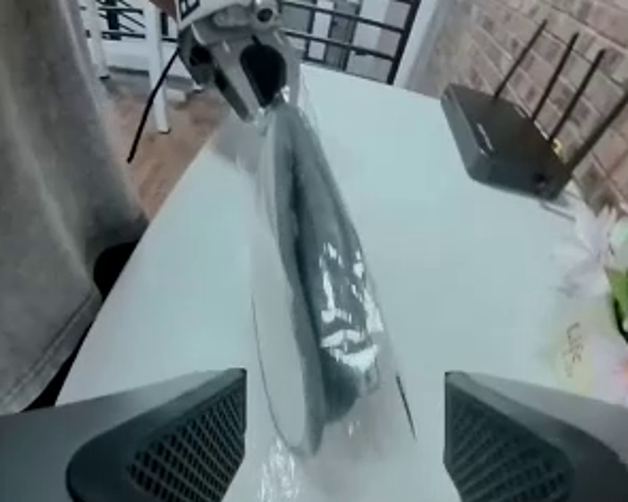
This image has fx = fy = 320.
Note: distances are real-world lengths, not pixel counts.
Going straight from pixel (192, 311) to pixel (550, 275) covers 391 mm.
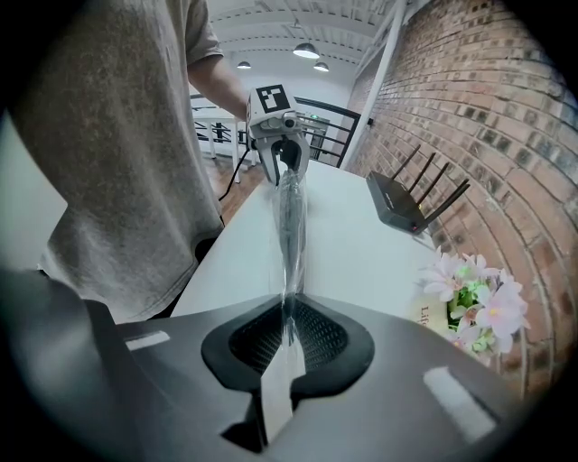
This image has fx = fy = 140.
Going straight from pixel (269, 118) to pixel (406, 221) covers 425 mm.
